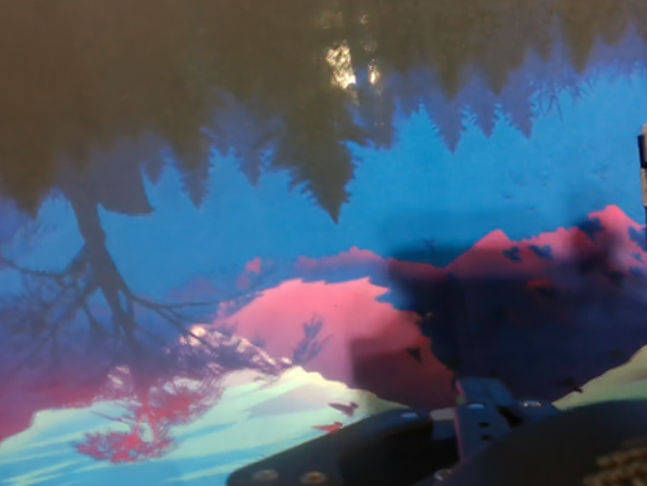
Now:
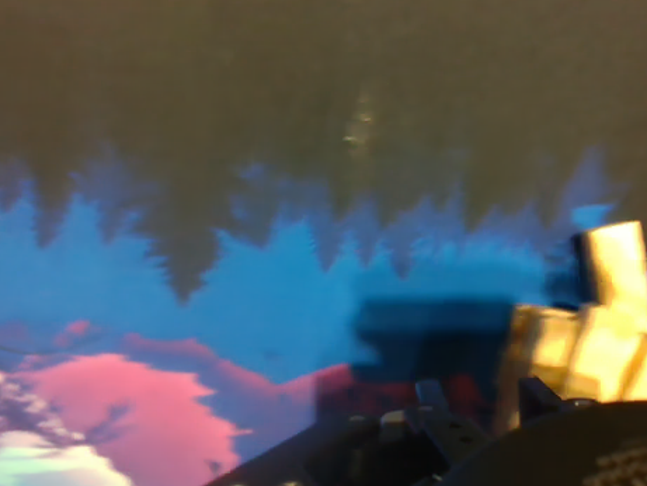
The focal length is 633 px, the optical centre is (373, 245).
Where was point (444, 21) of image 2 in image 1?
out of view
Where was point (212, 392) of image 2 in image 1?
[388, 289]
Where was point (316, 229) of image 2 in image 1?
[436, 115]
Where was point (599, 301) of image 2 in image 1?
out of view
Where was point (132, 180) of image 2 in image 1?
[259, 120]
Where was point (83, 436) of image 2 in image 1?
[290, 359]
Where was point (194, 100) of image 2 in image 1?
[291, 28]
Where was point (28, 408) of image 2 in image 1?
[236, 348]
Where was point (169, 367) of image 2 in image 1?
[341, 278]
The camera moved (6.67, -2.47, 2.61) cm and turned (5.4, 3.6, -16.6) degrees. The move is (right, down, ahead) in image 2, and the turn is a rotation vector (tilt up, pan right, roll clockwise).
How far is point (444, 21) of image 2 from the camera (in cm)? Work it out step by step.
Same point in image 1: out of view, so can't triangulate
Depth by eye ≈ 38.5 cm
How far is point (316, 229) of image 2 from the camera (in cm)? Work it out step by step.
Same point in image 1: (436, 115)
Lens distortion: small
Corrected for the turn = (436, 115) rotated by (-5.4, -3.6, 16.6) degrees = (421, 193)
Disparity in x = 421 − 316 = 105 px
Pixels from centre = 421 − 373 = 48 px
Depth = (focal length × move right − pixels from centre × move ahead) ÷ disparity = (633 × 6.67 − 48 × 2.61) ÷ 105 = (4222.11 − 125.28) ÷ 105 = 4096.83 ÷ 105 = 39.0 cm
